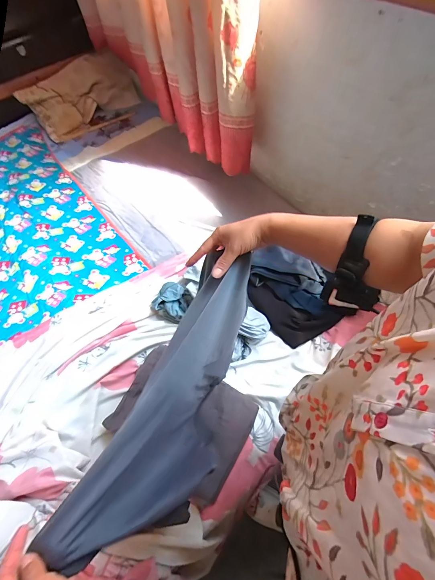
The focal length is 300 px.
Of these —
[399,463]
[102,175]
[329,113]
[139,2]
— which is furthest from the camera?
[102,175]

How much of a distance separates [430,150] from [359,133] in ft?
0.571

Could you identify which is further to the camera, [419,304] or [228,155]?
[228,155]

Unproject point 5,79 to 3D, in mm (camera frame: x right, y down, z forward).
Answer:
(-1017, -1009, 1421)

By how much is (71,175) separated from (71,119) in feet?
1.341

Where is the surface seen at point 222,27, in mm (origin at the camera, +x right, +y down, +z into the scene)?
(11, -651, 738)

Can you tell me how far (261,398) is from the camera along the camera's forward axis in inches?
30.68

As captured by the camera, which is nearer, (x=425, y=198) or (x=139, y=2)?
(x=425, y=198)

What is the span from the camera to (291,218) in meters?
0.437

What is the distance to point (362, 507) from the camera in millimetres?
209

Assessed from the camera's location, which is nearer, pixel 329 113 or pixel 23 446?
pixel 23 446

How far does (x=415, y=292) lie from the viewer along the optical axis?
278mm

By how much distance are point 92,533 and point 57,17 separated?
187.9 cm

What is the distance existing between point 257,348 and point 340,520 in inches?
25.00

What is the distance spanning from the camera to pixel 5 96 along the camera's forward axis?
1412mm

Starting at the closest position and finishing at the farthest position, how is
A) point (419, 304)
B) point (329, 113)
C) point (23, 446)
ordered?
point (419, 304) < point (23, 446) < point (329, 113)

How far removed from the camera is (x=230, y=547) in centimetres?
102.1

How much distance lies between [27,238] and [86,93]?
0.880 metres

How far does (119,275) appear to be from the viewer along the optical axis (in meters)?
1.025

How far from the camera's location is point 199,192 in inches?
48.95

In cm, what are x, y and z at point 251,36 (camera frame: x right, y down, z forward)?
(8.4, -63.5, 74.4)

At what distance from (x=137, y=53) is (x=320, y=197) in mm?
941

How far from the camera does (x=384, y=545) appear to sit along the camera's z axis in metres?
0.183
